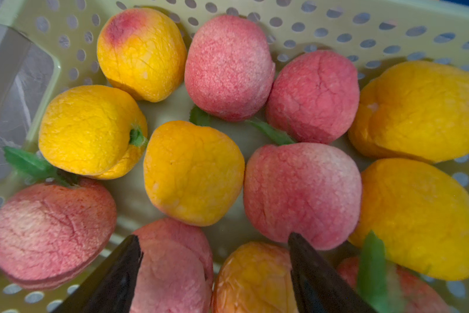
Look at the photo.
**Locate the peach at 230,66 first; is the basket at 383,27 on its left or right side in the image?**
right

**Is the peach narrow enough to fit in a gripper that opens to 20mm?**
no

